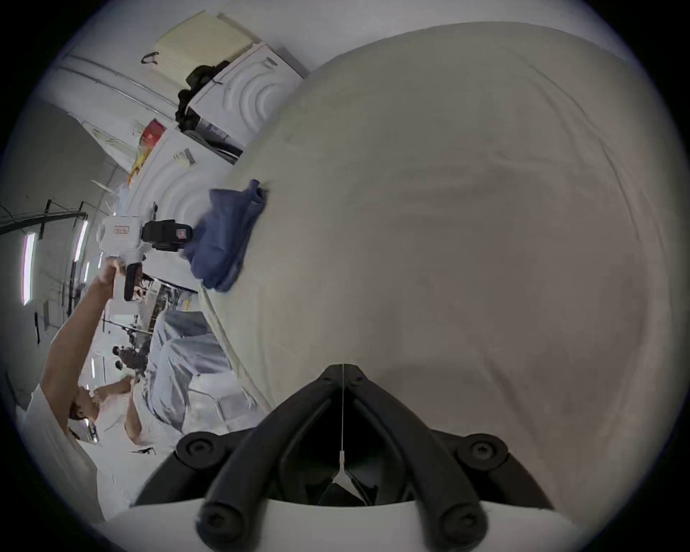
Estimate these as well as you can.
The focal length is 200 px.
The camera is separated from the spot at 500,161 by 4.0 inches.
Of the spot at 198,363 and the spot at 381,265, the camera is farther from the spot at 198,363.
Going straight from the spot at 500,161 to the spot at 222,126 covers 37.6 inches.
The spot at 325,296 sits 6.1 inches from the camera.
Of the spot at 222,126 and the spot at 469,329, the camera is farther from the spot at 222,126.
